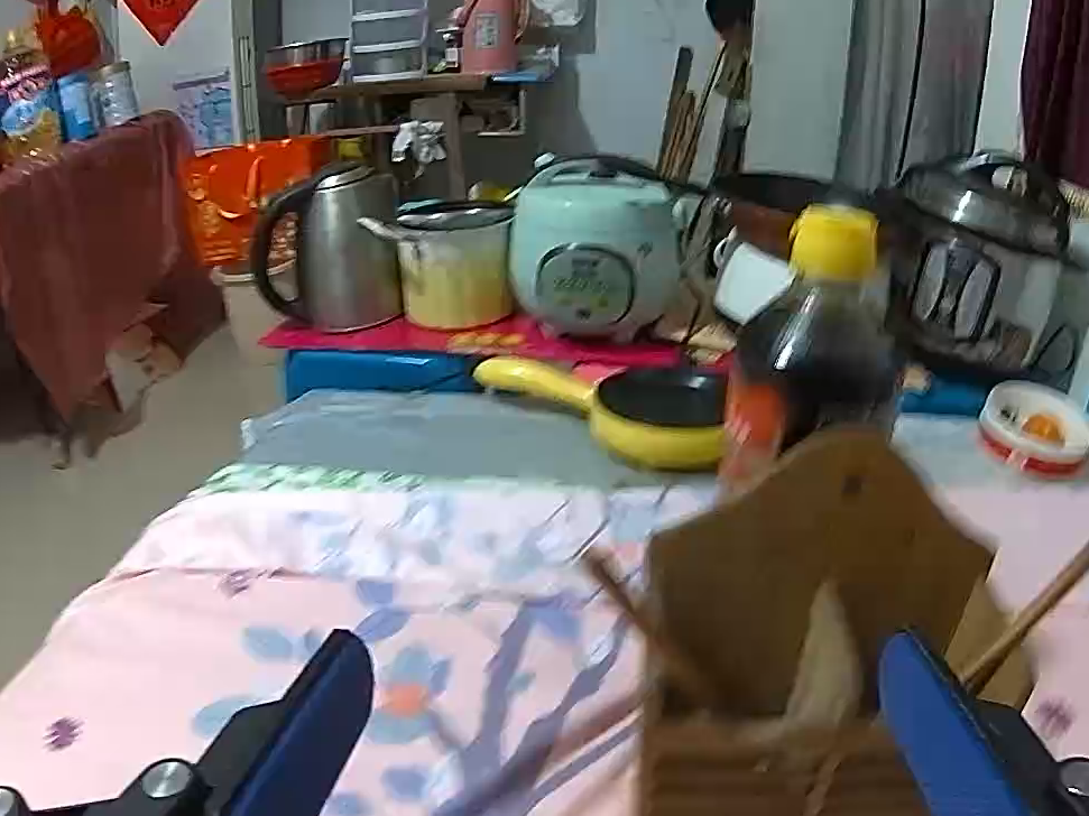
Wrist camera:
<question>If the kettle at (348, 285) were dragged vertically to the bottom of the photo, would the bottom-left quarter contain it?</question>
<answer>Yes.</answer>
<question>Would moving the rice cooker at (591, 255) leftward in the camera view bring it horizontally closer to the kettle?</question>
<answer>Yes.</answer>
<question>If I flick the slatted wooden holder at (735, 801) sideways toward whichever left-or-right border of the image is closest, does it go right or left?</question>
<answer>Right.</answer>
